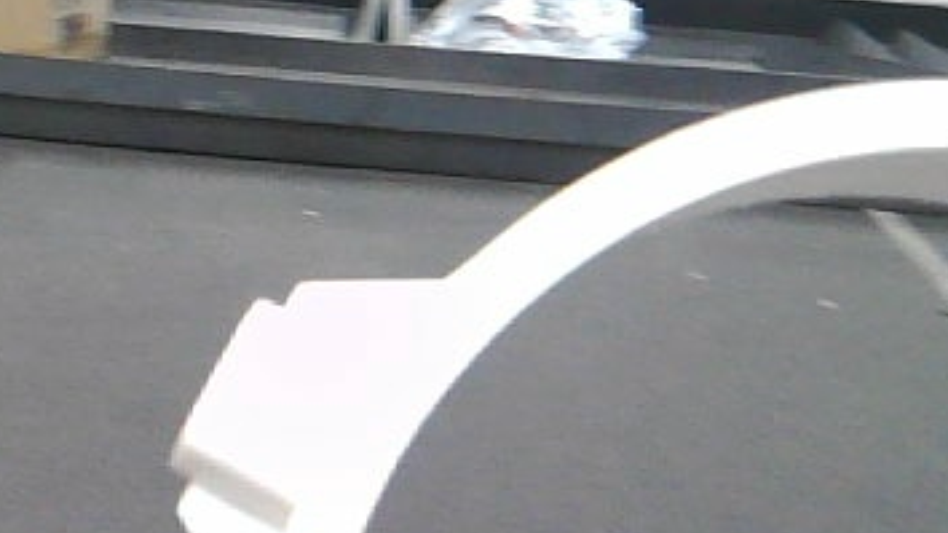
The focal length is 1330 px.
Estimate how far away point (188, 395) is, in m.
0.794
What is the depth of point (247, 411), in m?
0.133
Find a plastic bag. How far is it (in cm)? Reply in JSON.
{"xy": [515, 12], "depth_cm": 184.2}
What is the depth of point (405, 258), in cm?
99.2
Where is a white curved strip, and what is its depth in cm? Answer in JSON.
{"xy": [325, 387], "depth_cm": 12.8}
